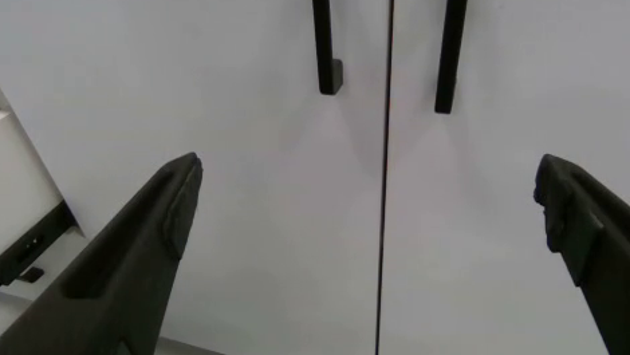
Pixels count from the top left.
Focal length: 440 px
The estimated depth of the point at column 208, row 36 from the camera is 0.334 metres.
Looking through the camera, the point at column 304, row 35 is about 0.307 metres away.
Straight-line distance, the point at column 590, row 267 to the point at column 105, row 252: 0.104 metres.
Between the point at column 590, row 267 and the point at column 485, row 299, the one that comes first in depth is the point at column 590, row 267.
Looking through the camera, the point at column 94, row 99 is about 0.421 metres away.
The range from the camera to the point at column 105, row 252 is 0.087 metres.
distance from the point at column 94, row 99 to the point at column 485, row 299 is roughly 0.424 metres
